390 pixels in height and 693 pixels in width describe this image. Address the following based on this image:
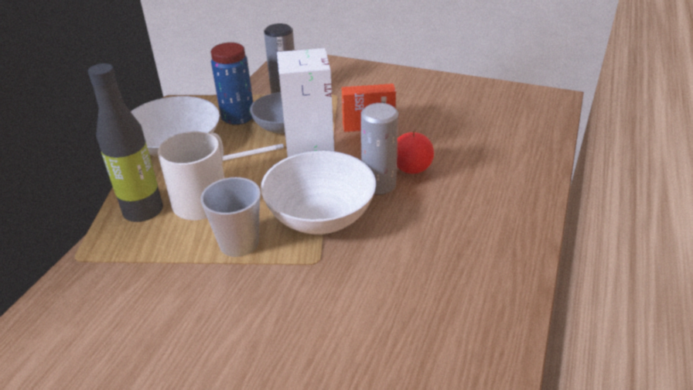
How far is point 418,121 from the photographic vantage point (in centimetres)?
109.1

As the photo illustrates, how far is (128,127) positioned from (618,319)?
25.29 inches

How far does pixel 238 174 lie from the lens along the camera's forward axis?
0.98m

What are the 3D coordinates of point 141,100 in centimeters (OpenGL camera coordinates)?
(-50.5, 23.1, -149.6)

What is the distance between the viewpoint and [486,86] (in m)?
1.19

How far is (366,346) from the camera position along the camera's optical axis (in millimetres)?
710

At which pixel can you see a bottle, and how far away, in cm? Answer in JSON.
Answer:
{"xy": [124, 149], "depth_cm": 81.4}

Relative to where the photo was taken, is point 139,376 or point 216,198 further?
point 216,198

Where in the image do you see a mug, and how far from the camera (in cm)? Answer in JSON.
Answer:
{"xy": [190, 175], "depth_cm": 84.1}

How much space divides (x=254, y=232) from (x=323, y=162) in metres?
0.17

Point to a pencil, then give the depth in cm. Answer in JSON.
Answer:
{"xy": [253, 152], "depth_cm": 101.4}

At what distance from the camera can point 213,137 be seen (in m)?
0.88

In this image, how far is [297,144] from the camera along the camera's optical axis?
922mm

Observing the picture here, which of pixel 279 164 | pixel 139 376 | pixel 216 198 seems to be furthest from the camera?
pixel 279 164

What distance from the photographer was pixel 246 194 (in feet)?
2.73

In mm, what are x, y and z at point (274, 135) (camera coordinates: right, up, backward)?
(-126, 103, -1063)

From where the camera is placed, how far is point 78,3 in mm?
1244

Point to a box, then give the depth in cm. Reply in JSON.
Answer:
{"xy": [306, 100], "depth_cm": 87.8}

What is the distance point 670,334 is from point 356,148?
78.2 centimetres

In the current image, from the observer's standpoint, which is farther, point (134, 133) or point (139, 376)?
point (134, 133)

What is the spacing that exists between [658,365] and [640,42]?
43.9 centimetres
